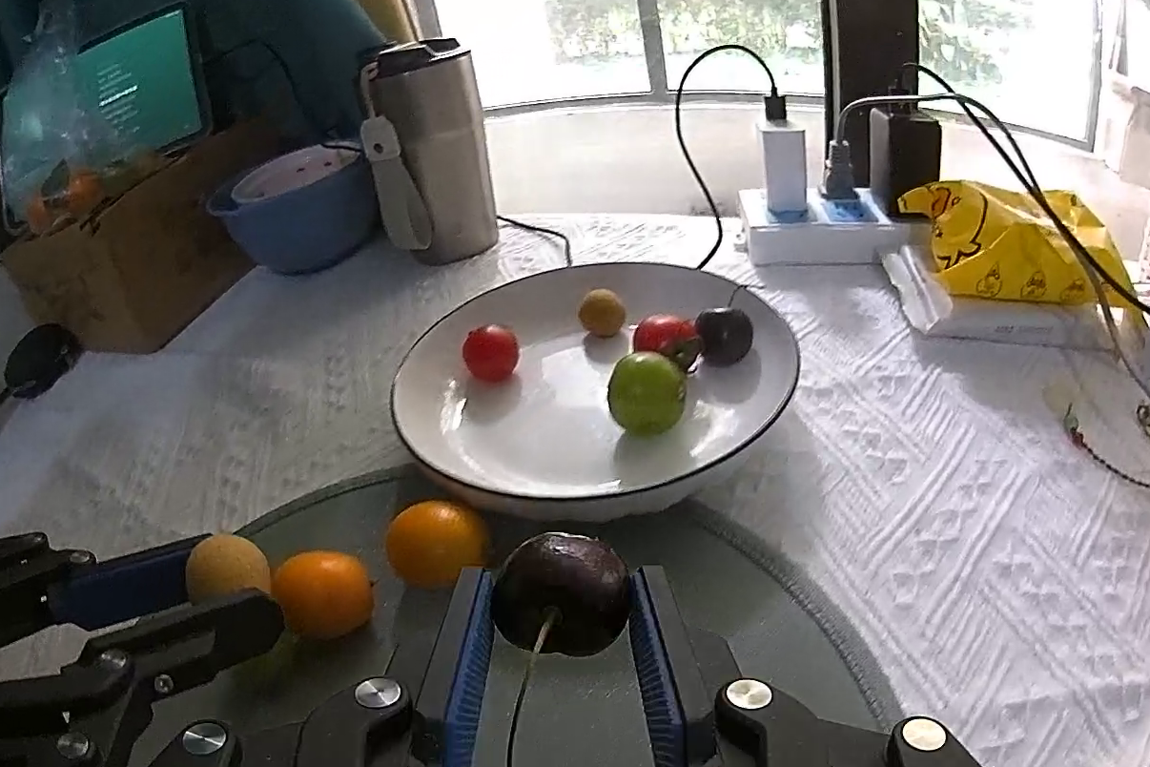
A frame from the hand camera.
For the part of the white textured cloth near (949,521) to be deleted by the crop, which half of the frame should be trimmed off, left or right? Right
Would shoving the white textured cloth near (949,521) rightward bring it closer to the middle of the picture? No
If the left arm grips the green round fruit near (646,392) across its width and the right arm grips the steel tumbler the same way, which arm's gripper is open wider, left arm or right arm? Right arm
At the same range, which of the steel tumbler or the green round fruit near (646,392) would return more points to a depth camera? The steel tumbler
